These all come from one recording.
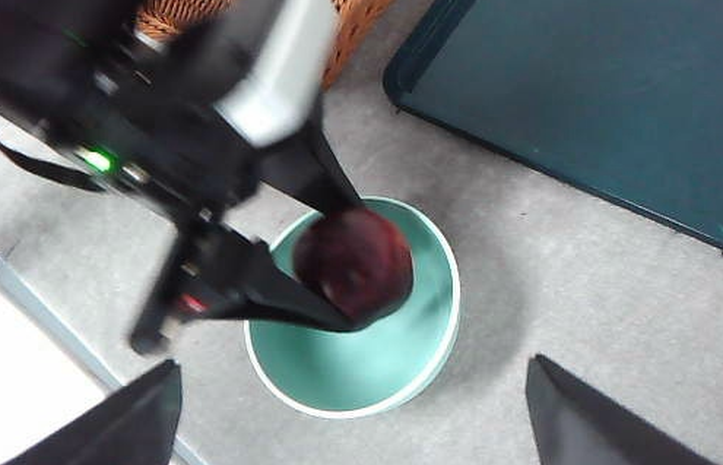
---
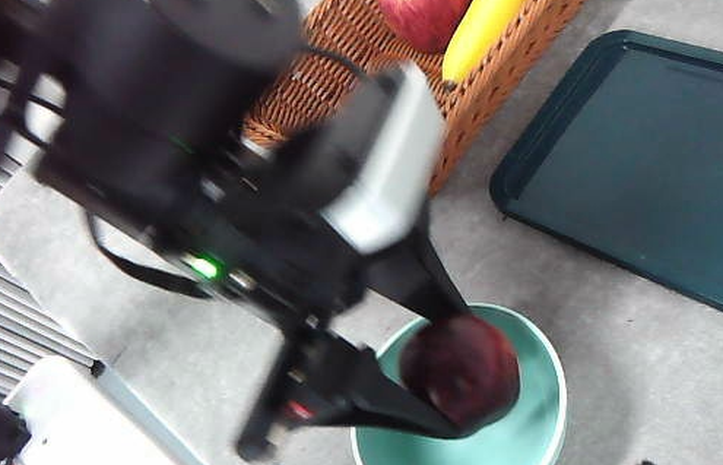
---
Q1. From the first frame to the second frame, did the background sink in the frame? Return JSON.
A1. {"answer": "yes"}

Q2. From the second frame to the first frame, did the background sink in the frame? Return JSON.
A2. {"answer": "no"}

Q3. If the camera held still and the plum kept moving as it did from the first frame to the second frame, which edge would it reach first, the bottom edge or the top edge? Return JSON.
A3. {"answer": "the bottom edge"}

